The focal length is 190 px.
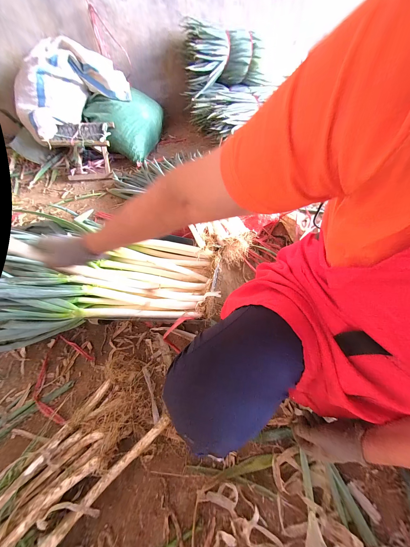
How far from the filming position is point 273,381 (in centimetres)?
24.0

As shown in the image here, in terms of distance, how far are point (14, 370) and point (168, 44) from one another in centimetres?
195.8

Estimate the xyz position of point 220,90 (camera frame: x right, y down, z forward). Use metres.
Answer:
(0.111, -1.275, 1.303)

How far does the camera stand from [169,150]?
4.413 ft

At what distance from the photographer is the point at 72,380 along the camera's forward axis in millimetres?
586

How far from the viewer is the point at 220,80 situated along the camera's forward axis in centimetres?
123.7

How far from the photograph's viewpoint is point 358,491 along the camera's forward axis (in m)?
0.452

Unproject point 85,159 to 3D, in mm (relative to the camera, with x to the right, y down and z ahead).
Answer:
(-767, -735, 1199)

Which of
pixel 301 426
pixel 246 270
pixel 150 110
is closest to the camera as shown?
pixel 301 426

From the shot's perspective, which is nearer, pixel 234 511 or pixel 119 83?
pixel 234 511

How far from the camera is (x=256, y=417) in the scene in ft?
0.698

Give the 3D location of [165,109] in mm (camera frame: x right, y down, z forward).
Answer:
(-306, -1281, 1455)

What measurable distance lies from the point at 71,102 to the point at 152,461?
1.800m

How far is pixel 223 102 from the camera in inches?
42.68

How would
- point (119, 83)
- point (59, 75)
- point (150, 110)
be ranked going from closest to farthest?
point (59, 75) < point (119, 83) < point (150, 110)

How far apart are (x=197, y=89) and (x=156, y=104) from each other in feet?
1.078

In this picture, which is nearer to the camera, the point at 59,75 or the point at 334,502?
the point at 334,502

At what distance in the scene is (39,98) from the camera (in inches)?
40.54

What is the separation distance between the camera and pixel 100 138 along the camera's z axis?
40.89 inches

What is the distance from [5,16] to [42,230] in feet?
4.722

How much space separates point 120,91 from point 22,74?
0.494 meters

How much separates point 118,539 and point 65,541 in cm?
11.4
